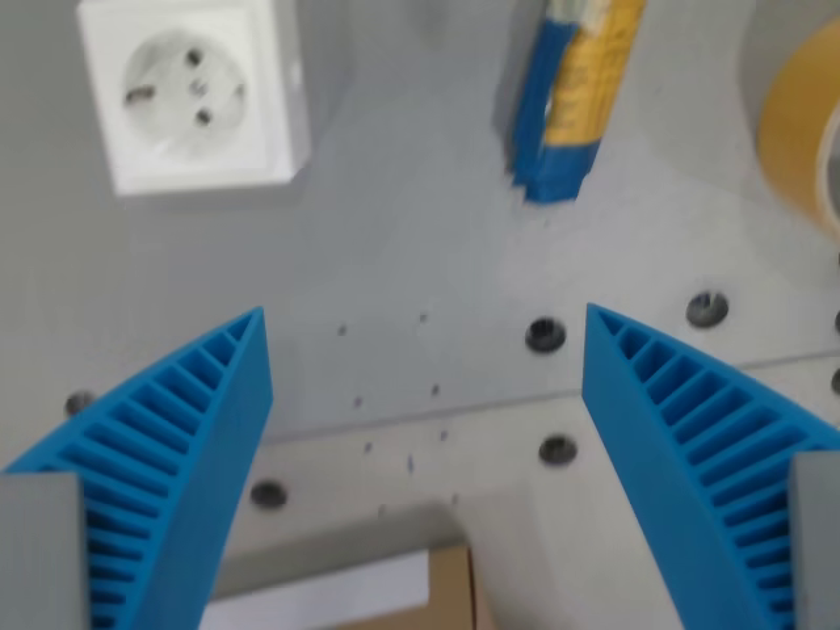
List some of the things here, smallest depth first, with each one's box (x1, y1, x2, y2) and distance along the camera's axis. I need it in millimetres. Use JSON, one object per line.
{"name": "blue and yellow box", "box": [513, 0, 644, 203], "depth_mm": 275}
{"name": "white power socket", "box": [77, 0, 312, 194], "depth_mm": 277}
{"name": "yellow tape roll", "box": [757, 21, 840, 239], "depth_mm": 287}
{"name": "brown cardboard box", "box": [340, 546, 496, 630], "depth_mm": 359}

